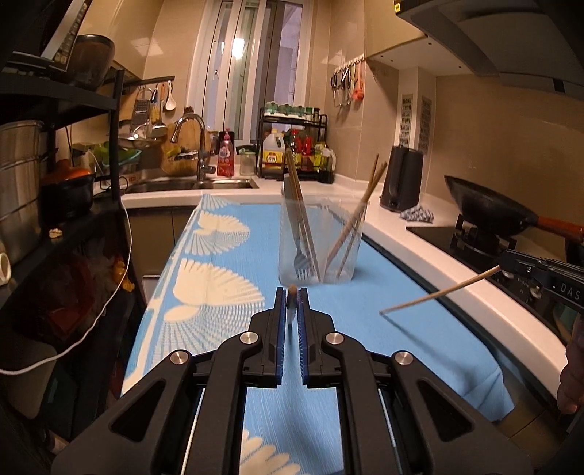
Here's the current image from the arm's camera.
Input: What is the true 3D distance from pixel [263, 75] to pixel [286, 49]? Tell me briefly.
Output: approx 10.8 in
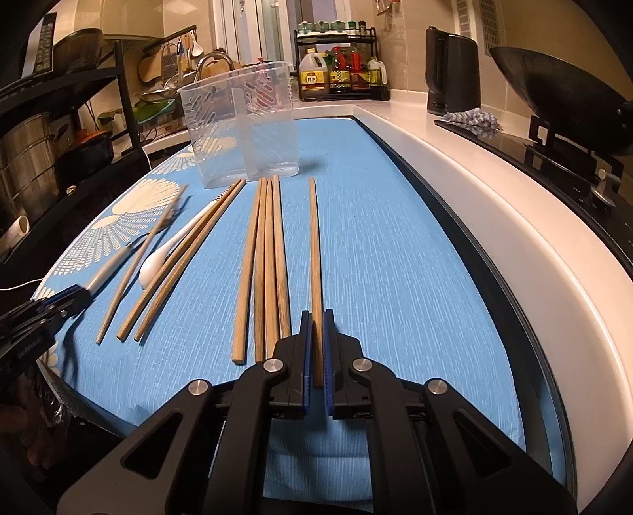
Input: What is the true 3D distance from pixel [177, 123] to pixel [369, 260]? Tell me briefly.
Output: approx 57.7 in
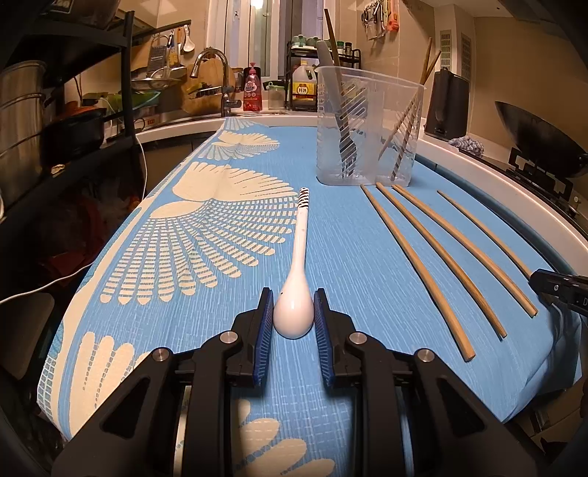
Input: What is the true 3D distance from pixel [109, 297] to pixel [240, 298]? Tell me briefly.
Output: approx 3.7 in
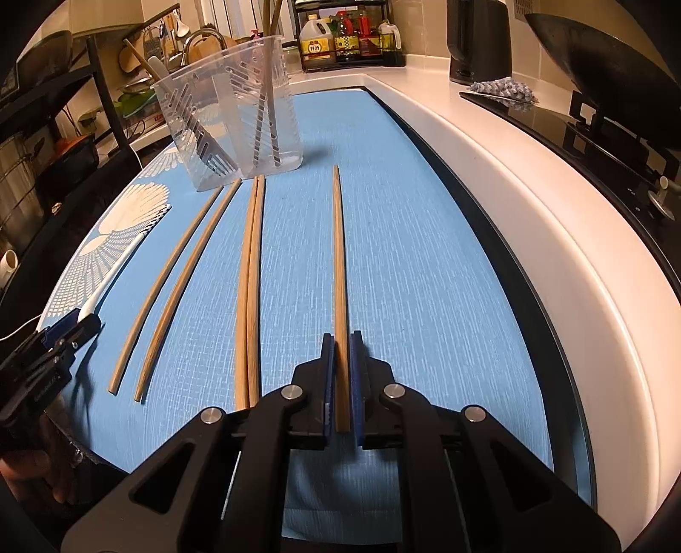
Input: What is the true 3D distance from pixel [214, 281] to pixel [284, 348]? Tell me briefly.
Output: approx 3.1 in
